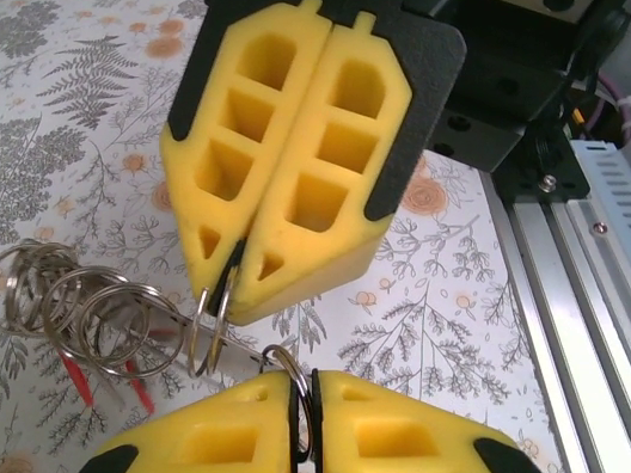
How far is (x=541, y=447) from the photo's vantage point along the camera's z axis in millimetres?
276

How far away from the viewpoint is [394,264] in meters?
0.34

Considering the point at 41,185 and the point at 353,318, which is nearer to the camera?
the point at 353,318

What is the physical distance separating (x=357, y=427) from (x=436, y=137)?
99mm

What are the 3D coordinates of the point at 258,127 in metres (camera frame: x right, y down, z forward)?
(-0.012, -0.023, 0.099)

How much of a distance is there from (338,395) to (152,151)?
1.235ft

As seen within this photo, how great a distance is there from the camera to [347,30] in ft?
0.29

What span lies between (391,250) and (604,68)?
327 millimetres

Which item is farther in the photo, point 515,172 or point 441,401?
point 515,172

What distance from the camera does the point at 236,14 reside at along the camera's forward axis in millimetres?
93

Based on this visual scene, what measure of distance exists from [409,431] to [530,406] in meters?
0.26

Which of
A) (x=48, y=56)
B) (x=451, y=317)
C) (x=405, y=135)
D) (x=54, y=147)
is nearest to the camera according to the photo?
(x=405, y=135)

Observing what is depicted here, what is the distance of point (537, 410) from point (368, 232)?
257mm

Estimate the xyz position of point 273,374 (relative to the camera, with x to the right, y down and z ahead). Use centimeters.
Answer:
(-0.8, 2.6, 8.8)

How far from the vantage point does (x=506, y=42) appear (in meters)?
0.12

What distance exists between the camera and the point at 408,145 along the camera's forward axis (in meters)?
0.09

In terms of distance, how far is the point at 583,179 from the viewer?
15.14 inches

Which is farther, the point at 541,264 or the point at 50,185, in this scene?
the point at 50,185

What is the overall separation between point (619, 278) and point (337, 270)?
1.066 feet

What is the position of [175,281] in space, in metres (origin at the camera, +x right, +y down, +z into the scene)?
(-0.102, 0.032, 0.334)

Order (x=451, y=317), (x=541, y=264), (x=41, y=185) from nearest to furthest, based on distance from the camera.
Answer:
(x=451, y=317) → (x=541, y=264) → (x=41, y=185)

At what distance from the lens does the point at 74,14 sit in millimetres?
538

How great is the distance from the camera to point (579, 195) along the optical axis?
0.38m
